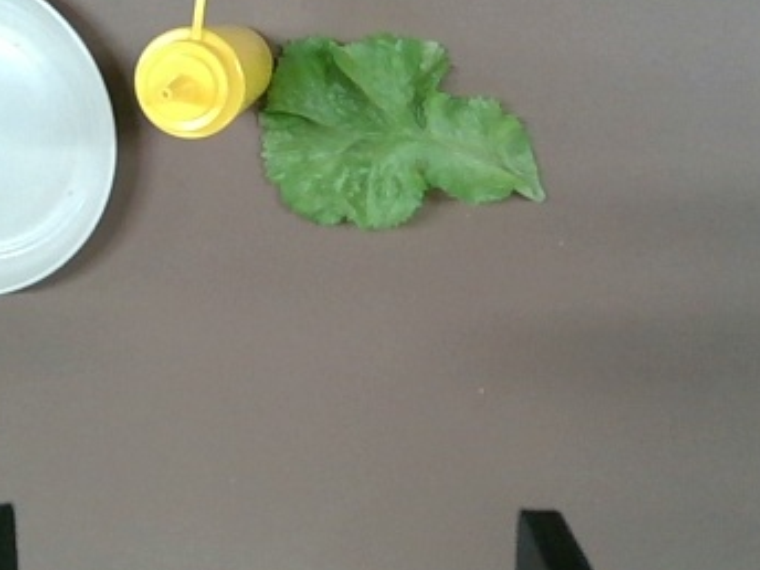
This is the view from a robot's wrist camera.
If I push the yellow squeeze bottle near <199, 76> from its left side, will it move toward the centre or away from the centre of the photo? toward the centre
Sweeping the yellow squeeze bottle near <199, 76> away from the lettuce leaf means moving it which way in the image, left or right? left
